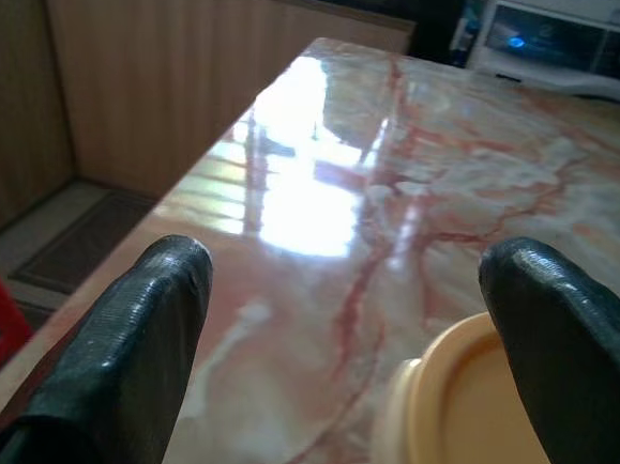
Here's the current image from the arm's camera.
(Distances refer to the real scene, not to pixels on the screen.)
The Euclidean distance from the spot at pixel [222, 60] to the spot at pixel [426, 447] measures 118 cm.
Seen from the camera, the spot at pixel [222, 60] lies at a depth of 115 cm.
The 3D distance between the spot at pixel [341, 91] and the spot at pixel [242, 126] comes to 19 cm.
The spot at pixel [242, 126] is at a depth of 40 cm.
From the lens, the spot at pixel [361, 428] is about 18 cm away.
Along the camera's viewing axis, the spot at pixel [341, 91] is 54 cm out.
